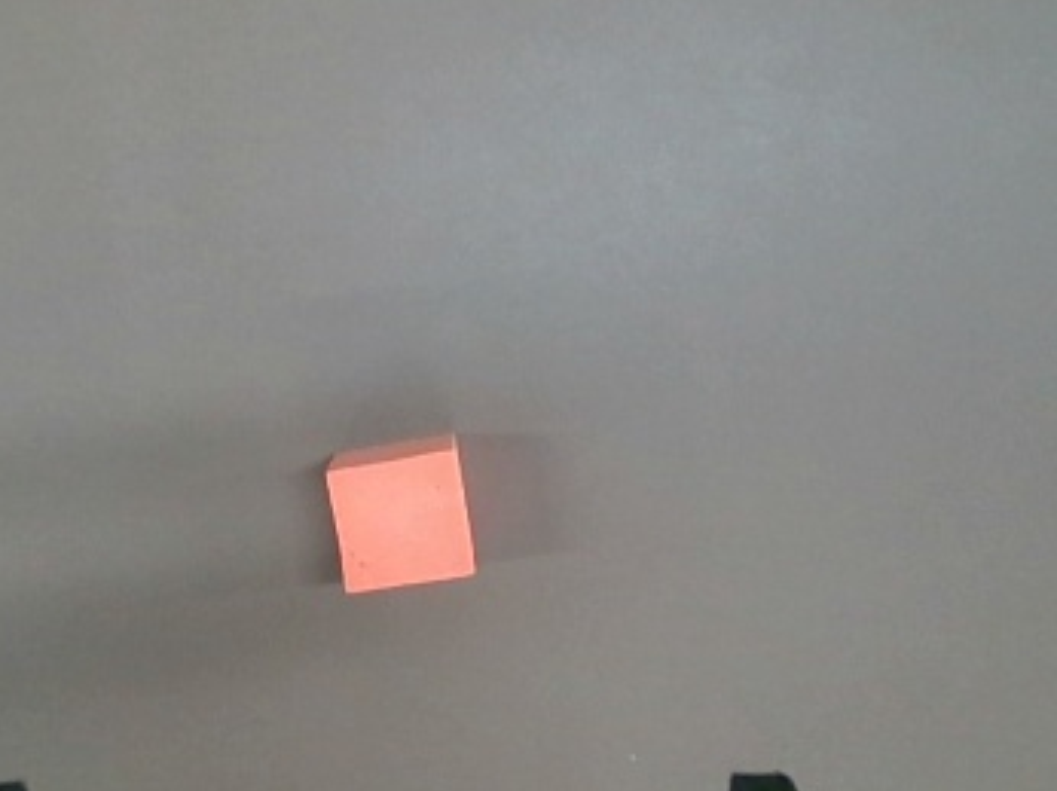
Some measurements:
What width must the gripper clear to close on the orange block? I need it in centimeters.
6.2 centimeters
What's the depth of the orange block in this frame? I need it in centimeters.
55.3 centimeters
